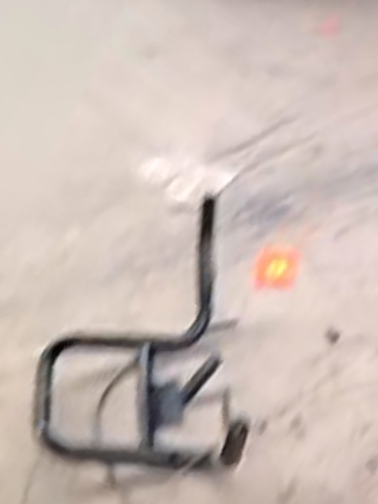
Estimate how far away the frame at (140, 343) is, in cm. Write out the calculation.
Opposite edges: (206, 196), (206, 469)
Physical size ≈ 28.9 cm
Size in the image = 469 − 196 = 273 px
Focal length ≈ 900 px
Distance from the camera = focal length × physical size ÷ size in the image = 900 × 28.9 ÷ 273 = 95.3 cm
